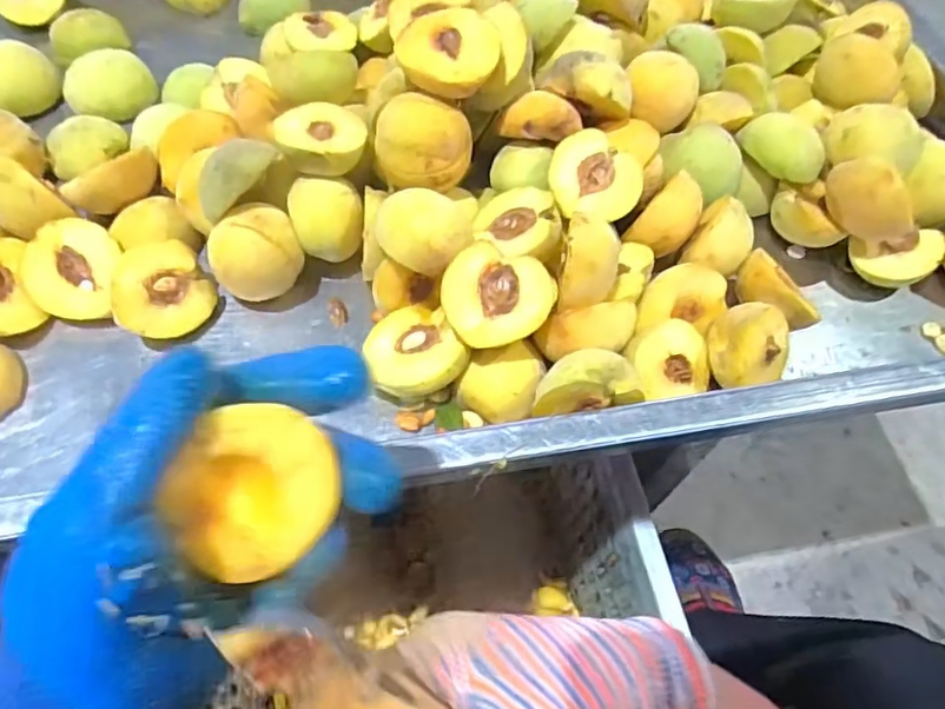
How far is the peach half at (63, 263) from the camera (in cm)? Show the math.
Opposite edges: (72, 217), (72, 321)
Real span ≈ 6.5 cm
Span in the image = 321 − 217 = 104 px
Focal length ≈ 670 px
Depth = focal length × real span ÷ span in the image = 670 × 6.5 ÷ 104 = 41.9 cm
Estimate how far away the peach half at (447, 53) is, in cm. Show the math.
Opposite edges: (394, 53), (501, 53)
Real span ≈ 6.6 cm
Span in the image = 501 − 394 = 107 px
Depth = focal length × real span ÷ span in the image = 670 × 6.6 ÷ 107 = 41.3 cm
